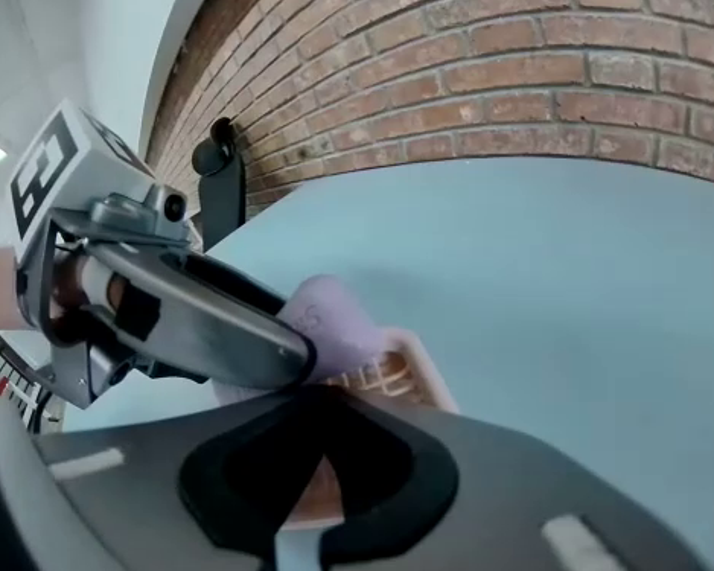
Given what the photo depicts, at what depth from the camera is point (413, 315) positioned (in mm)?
185

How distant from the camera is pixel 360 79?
1.240 feet

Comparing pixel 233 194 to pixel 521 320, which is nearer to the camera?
pixel 521 320

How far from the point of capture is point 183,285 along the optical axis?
6.8cm

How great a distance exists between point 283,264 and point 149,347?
0.26 metres

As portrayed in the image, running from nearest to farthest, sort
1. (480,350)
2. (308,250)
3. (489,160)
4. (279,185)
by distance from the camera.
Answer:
(480,350) < (308,250) < (489,160) < (279,185)

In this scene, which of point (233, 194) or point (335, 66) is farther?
point (233, 194)

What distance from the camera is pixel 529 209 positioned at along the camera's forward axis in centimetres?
23.2

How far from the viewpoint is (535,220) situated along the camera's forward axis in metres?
0.22

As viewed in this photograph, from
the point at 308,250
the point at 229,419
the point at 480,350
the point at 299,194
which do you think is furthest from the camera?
the point at 299,194

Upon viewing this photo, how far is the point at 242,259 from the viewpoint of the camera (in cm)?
36.9

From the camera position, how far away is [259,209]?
963 mm

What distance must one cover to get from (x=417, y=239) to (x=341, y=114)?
1.359ft

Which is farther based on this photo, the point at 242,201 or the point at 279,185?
the point at 279,185

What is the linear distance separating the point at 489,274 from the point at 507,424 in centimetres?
12.1

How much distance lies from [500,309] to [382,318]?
0.09 metres

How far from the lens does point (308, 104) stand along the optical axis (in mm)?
478

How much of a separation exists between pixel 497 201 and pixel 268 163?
29.34 inches

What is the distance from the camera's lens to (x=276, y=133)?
59.7 cm

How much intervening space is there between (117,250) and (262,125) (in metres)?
0.77

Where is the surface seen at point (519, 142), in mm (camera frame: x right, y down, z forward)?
(289, -240, 318)

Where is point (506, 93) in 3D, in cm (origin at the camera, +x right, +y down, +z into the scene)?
(25.4, -30.5, 27.5)

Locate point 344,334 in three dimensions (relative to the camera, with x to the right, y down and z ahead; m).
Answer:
(-0.005, 0.021, 0.097)
